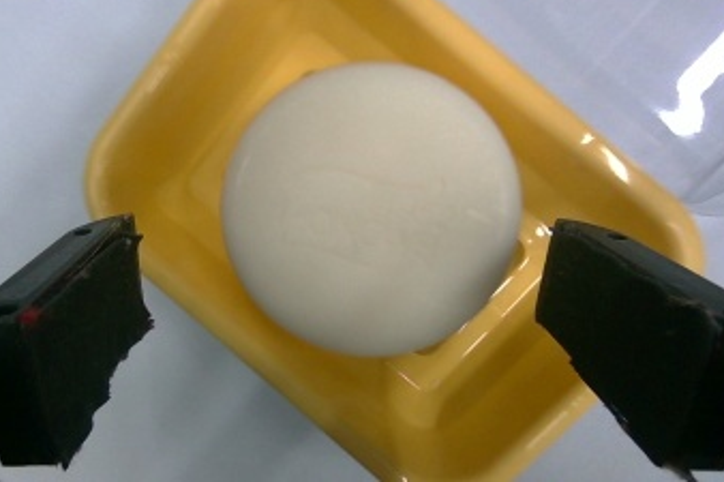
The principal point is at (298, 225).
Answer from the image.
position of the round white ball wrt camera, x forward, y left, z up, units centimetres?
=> (9.6, -1.5, 0.4)
